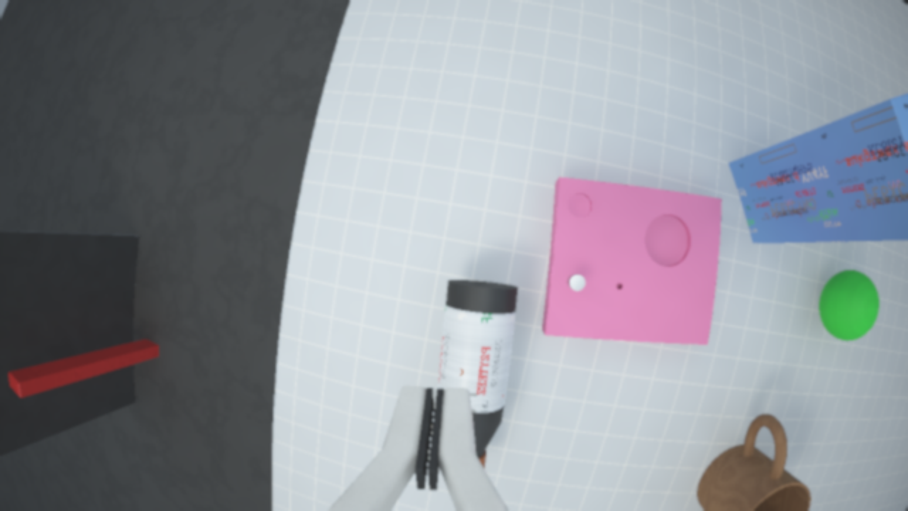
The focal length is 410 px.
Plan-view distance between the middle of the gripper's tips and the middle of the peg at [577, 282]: 2.9in
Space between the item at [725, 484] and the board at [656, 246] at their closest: 3.0in
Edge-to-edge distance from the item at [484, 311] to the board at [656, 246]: 0.8in
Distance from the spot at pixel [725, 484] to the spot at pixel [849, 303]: 6.4in
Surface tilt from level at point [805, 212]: 90 degrees
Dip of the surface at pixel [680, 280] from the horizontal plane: 0 degrees
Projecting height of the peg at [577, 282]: 0.4in
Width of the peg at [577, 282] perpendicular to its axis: 0.4in
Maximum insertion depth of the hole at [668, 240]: 0.2in
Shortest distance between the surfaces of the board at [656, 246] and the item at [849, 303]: 4.3in
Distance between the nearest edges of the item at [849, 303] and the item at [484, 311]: 9.8in
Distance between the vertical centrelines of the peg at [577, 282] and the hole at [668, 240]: 2.8in
